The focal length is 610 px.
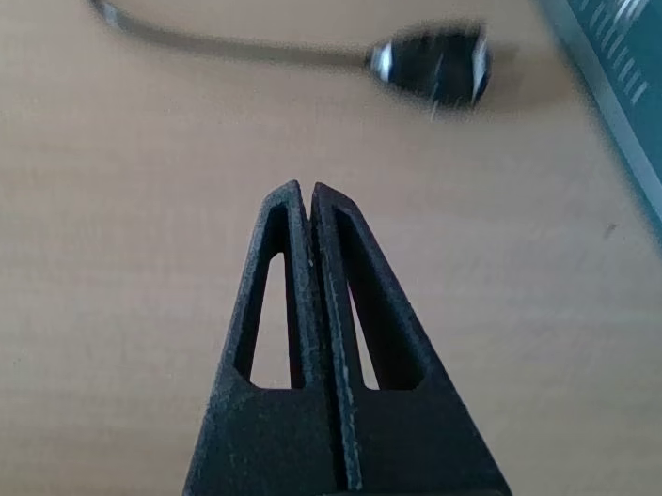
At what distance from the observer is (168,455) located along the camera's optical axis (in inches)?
7.40

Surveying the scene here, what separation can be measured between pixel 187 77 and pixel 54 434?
14.3 cm

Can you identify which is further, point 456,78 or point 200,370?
point 456,78

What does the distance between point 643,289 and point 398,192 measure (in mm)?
92

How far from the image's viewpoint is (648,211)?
0.24m

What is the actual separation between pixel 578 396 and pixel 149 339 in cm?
14.3

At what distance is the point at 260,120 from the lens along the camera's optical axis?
0.24m

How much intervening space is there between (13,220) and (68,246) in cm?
2.4

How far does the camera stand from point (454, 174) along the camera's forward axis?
23.8 centimetres

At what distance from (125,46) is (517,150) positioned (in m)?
0.16

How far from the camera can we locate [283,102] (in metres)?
0.24

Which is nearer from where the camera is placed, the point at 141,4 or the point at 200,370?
the point at 200,370

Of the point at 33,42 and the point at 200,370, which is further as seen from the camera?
the point at 33,42

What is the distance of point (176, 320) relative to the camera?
20.4cm

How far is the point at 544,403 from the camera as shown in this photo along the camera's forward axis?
0.21m

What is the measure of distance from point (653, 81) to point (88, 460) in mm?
227

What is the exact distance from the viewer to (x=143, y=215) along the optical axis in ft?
0.71

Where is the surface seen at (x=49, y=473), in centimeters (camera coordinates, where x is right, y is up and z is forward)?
(-8.7, -7.0, 18.1)

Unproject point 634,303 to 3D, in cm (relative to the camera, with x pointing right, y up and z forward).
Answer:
(10.5, -1.9, 22.7)

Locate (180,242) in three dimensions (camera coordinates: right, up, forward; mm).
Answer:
(-54, 2, 214)

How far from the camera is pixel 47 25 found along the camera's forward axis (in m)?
0.24
